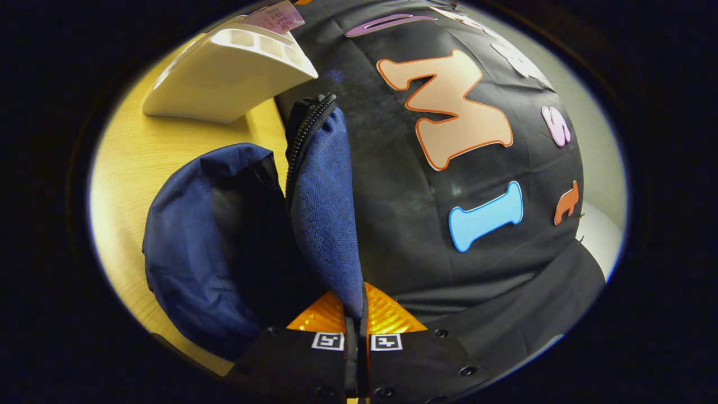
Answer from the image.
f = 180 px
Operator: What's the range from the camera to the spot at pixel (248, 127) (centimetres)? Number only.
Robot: 30.6
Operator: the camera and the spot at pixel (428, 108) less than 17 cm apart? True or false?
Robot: false
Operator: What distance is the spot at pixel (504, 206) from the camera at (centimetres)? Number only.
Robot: 44.7
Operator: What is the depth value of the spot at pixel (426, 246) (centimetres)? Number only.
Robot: 51.6
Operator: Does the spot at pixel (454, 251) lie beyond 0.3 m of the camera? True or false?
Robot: true
